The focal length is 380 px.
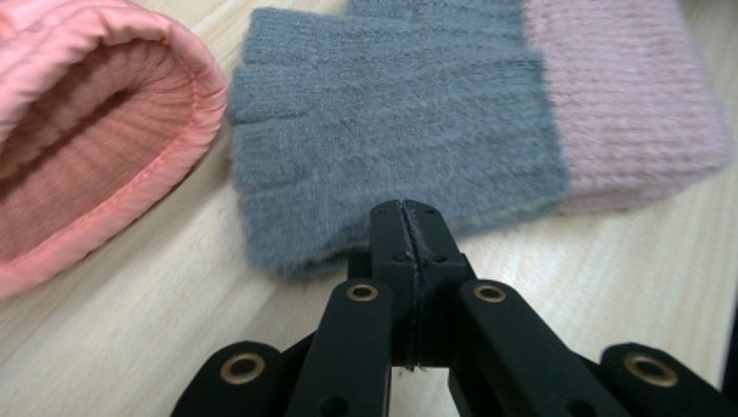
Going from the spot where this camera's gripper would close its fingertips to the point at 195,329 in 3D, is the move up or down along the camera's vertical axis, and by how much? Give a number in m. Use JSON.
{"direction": "down", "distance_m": 0.028}

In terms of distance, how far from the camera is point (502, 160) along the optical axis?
128 mm

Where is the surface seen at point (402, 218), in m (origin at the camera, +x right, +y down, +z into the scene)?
(0.008, 0.002, 0.094)

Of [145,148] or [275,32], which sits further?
[275,32]

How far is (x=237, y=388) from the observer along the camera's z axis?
52mm

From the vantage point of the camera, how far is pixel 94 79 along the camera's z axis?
0.296ft

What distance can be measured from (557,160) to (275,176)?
0.093 m

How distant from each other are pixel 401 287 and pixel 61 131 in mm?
91

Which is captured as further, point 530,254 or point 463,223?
point 530,254

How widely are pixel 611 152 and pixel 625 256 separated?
0.138ft

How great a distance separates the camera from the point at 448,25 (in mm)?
147

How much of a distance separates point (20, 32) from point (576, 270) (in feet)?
0.560

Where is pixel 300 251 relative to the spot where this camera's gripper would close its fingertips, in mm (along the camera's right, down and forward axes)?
(-31, 6, 4)

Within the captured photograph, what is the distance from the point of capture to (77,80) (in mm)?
87

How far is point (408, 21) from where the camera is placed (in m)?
0.147

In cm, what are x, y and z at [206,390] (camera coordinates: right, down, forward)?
(-2.2, 2.5, 5.2)

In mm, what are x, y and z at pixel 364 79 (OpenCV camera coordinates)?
(-2, -44, 127)

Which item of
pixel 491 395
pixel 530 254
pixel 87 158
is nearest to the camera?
pixel 491 395

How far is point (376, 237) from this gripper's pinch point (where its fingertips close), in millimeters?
29

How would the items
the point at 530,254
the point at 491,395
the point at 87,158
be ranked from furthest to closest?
the point at 530,254 > the point at 87,158 > the point at 491,395

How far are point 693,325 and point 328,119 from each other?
0.146m

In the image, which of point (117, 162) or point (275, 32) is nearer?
point (117, 162)

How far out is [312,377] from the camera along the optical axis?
0.051m

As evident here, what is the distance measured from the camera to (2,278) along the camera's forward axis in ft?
0.323

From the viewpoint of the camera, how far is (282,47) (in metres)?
0.135

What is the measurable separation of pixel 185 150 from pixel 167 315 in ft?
0.165

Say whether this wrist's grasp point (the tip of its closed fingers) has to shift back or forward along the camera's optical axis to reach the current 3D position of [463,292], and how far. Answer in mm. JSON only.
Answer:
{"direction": "back", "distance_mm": 43}
